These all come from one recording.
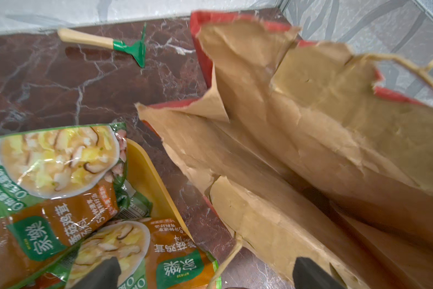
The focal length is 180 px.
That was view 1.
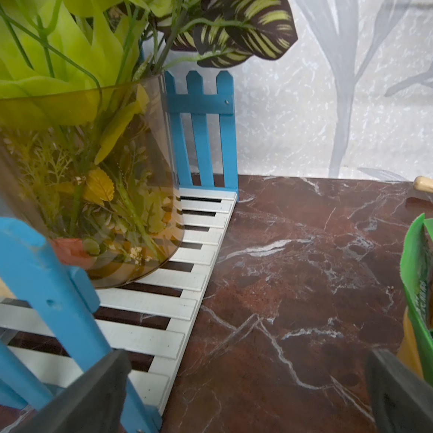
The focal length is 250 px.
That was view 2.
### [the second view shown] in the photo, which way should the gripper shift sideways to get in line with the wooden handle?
right

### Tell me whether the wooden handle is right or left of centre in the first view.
left

